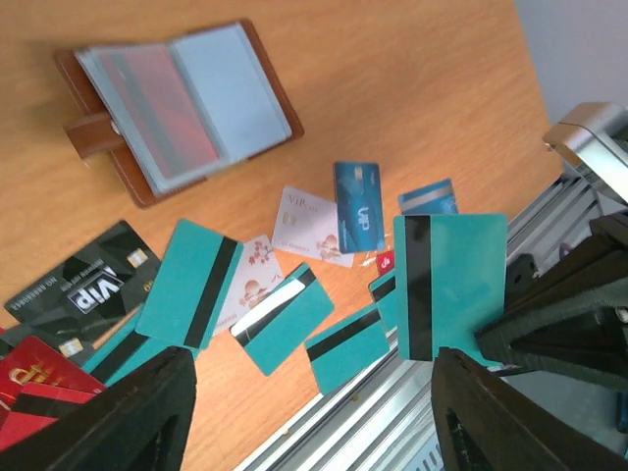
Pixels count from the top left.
Q: In a left-to-right scan of the image, is the red VIP card @ (33, 362) met before or after the midpoint?
A: before
Q: Suppose a toy car drives from the red VIP card @ (33, 362) straight to the photo's right side. Does it have to cross the middle of the photo?
A: yes
